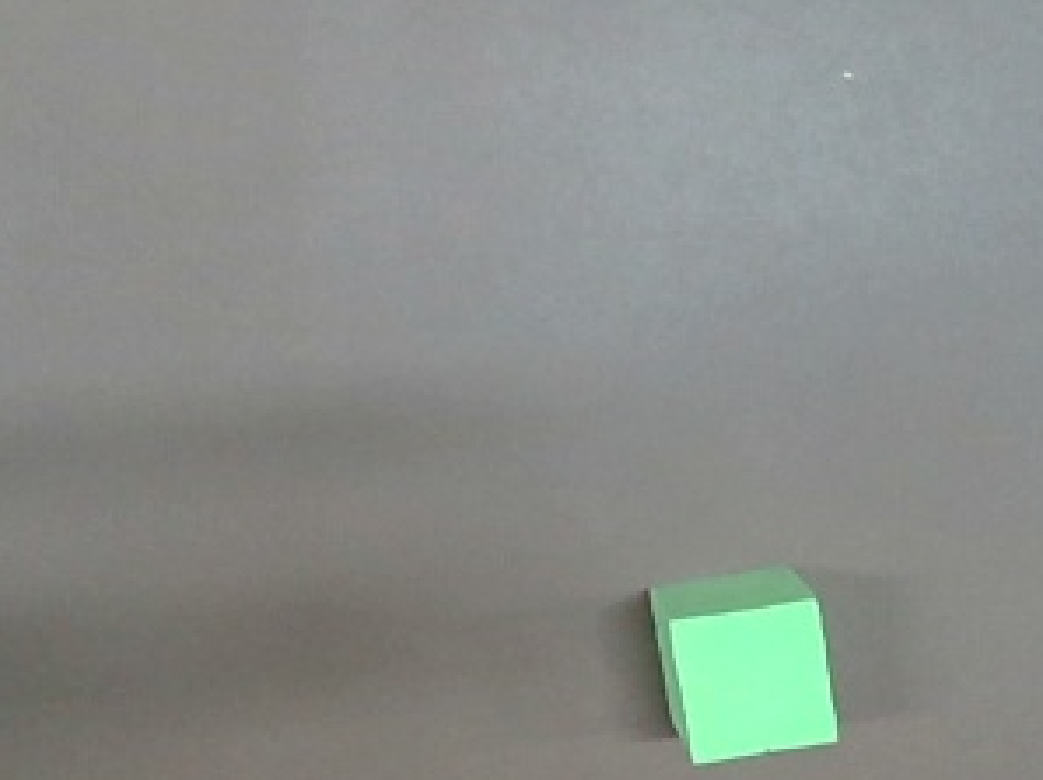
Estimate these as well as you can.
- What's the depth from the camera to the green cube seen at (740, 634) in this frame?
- approximately 529mm
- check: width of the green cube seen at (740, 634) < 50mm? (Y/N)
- N
